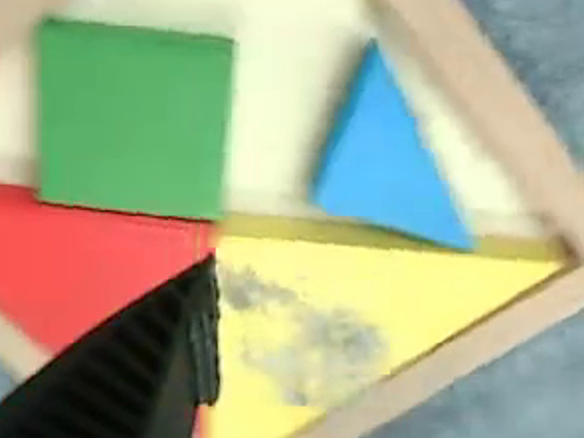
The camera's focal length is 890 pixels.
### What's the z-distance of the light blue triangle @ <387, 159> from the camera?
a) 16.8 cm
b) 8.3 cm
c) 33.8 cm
a) 16.8 cm

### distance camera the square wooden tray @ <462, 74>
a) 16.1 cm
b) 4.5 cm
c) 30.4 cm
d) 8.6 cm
a) 16.1 cm

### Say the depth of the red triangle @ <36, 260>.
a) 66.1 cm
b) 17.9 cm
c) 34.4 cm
b) 17.9 cm

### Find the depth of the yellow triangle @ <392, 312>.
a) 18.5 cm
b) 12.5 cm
a) 18.5 cm

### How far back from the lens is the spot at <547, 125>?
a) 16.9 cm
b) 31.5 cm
a) 16.9 cm

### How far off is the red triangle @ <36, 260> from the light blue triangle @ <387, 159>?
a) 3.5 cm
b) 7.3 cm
b) 7.3 cm

